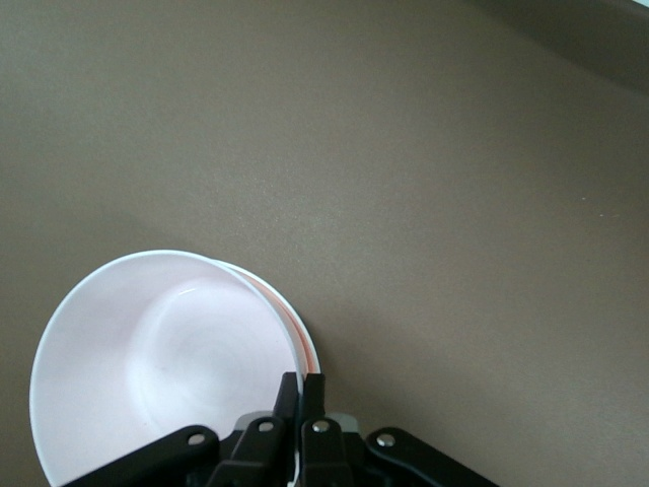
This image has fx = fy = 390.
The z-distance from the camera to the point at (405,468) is 97 mm.
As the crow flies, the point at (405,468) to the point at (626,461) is 196 mm.
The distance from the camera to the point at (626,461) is 214 mm.
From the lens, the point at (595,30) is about 237 mm away.
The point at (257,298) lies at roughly 199 mm from the camera.
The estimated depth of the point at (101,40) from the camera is 230 mm.
